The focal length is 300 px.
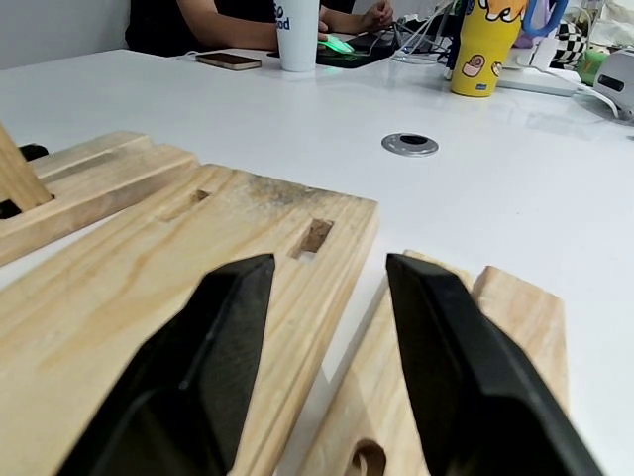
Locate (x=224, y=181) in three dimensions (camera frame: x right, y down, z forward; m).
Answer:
(-0.064, -0.048, 0.201)

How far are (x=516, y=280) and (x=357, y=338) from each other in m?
0.082

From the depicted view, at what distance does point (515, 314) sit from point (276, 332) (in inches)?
4.00

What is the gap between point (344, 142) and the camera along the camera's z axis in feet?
1.058

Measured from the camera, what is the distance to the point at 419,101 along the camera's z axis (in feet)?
1.467

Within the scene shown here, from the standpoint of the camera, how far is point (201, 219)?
16.8cm

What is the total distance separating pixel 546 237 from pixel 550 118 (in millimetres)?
313

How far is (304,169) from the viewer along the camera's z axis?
271 millimetres

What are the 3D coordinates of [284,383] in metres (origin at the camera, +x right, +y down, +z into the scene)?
(-0.012, 0.044, 0.102)

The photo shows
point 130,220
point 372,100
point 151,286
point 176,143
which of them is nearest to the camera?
point 151,286

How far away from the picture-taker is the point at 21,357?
4.08 inches

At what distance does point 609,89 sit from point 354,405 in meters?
0.595

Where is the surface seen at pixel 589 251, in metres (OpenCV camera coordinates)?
(0.173, -0.002, 0.192)

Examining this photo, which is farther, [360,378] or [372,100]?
[372,100]

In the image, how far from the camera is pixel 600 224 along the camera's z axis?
215mm

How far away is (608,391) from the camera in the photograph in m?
0.123

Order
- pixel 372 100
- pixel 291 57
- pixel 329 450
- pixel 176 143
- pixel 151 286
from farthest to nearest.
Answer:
pixel 291 57
pixel 372 100
pixel 176 143
pixel 151 286
pixel 329 450

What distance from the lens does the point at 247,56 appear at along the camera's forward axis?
71.4cm

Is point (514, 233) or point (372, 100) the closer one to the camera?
point (514, 233)

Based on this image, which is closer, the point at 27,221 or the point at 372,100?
the point at 27,221

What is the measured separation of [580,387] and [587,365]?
1.4 centimetres

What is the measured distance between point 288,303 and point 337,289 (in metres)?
0.023

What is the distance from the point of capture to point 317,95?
462 millimetres
